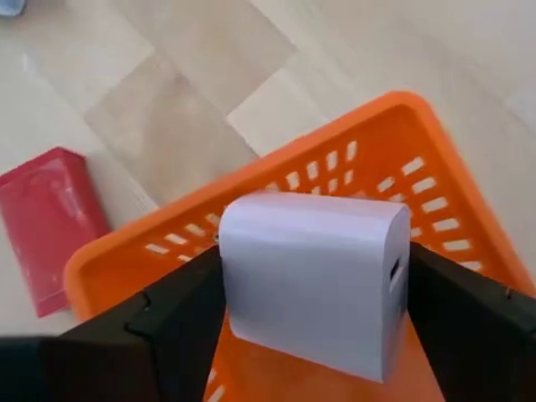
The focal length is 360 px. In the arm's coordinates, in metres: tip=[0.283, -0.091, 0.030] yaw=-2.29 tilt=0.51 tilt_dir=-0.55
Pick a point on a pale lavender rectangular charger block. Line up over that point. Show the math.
Pale lavender rectangular charger block: at (314, 280)
Spot straight below the gripper: (319, 261)
Gap right in the picture ≈ -0.001 m
Gap up in the picture ≈ -0.005 m
Picture right, in the arm's axes = (cos(yaw), sin(yaw)) = (cos(-2.29), sin(-2.29)) = (-0.659, -0.752)
Picture up, in the arm's axes = (-sin(yaw), cos(yaw)) = (0.752, -0.659)
Move = gap right * picture right + gap up * picture up = -0.001 * (-0.659, -0.752) + (-0.005) * (0.752, -0.659) = (-0.003, 0.004) m
Goal = tip + move = (0.283, -0.091) + (-0.003, 0.004) = (0.280, -0.087) m
Distance to move = sqrt((-0.003)^2 + 0.004^2) = 0.005 m
Lined up already (within 0.02 m)? 0.005 < 0.02, so yes
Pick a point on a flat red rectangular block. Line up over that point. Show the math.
Flat red rectangular block: at (46, 225)
Spot straight below the gripper: (319, 261)
Gap right in the picture ≈ -0.108 m
Gap up in the picture ≈ 0.013 m
Picture right, in the arm's axes = (cos(yaw), sin(yaw)) = (cos(-2.29), sin(-2.29)) = (-0.659, -0.752)
Picture up, in the arm's axes = (-sin(yaw), cos(yaw)) = (0.752, -0.659)
Move = gap right * picture right + gap up * picture up = -0.108 * (-0.659, -0.752) + 0.013 * (0.752, -0.659) = (0.081, 0.073) m
Goal = tip + move = (0.283, -0.091) + (0.081, 0.073) = (0.364, -0.018) m
Distance to move = sqrt(0.081^2 + 0.073^2) = 0.109 m
Lined up already (within 0.02 m)? 0.109 >= 0.02, so no
